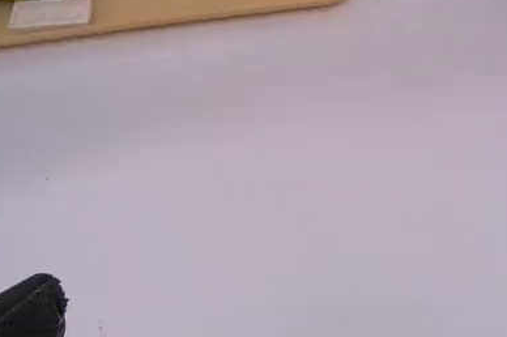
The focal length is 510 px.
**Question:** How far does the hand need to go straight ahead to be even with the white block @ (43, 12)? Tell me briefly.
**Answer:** Approx. 363 millimetres.

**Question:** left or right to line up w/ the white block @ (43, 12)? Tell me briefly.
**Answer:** I'm going with left.

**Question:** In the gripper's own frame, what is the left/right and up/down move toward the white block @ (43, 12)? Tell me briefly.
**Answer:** Shift 231 millimetres to the left and 41 millimetres down.

